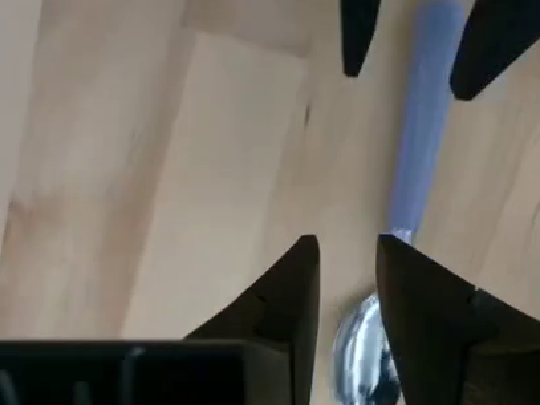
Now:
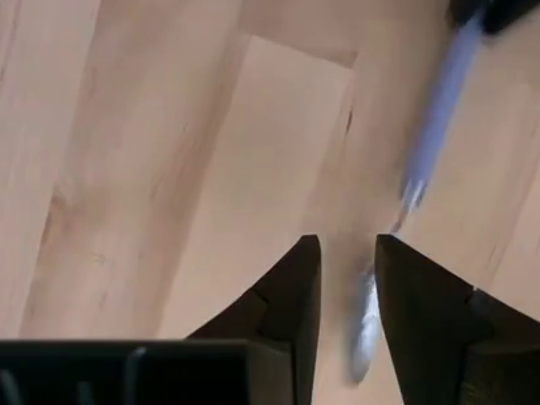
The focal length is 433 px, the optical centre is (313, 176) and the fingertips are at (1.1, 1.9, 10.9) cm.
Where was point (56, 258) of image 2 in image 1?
[18, 261]
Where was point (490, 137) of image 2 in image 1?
[467, 125]
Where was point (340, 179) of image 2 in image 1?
[302, 175]
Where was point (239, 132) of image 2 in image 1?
[192, 130]
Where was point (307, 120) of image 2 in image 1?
[262, 115]
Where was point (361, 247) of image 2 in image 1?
[332, 241]
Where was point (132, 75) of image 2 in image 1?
[78, 76]
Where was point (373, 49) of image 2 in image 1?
[327, 39]
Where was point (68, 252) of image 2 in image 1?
[29, 256]
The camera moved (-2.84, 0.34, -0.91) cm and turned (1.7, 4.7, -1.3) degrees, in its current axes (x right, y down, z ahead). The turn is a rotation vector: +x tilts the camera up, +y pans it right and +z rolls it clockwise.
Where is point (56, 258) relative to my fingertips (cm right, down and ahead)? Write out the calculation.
Match in image 1: (18, 261)
Lens distortion: small
Without the rotation = (18, 261) rotated by (-1.7, -4.7, 1.3) degrees = (-42, 273)
Parallax in x = -42 - 56 = -98 px
Pixels from centre = -42 - 313 = -355 px
Depth = (focal length * move right - pixels from centre * move ahead) / parallax = (433 * (-2.84) - (-355) * (-0.91)) / (-98) = (-1229.72 - 323.05) / (-98) = -1552.77 / (-98) = 15.8 cm
Right of the camera = (x - centre x) * depth / focal length = (56 - 313) * 15.8 / 433 = -9.4 cm
Down from the camera = (y - centre y) * depth / focal length = (258 - 176) * 15.8 / 433 = 3.0 cm
From the fingertips = (right, down, depth) - fingertips = (-9.4, 3.0, 15.8) - (1.1, 1.9, 10.9) = (-10.5, 1.1, 4.9) cm
If I closed now, would that point be between the fingertips? no
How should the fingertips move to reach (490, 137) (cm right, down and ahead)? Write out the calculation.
Match in image 1: (467, 125)
Lens distortion: small
Without the rotation = (467, 125) rotated by (-1.7, -4.7, 1.3) degrees = (429, 142)
Parallax in x = 429 - 490 = -61 px
Pixels from centre = 429 - 313 = 116 px
Depth = (focal length * move right - pixels from centre * move ahead) / parallax = (433 * (-2.84) - 116 * (-0.91)) / (-61) = (-1229.72 - (-105.56)) / (-61) = -1124.16 / (-61) = 18.4 cm
Right of the camera = (x - centre x) * depth / focal length = (490 - 313) * 18.4 / 433 = 7.5 cm
Down from the camera = (y - centre y) * depth / focal length = (137 - 176) * 18.4 / 433 = -1.7 cm
From the fingertips = (right, down, depth) - fingertips = (7.5, -1.7, 18.4) - (1.1, 1.9, 10.9) = (6.4, -3.6, 7.5) cm
If I closed now, would that point be between the fingertips? no
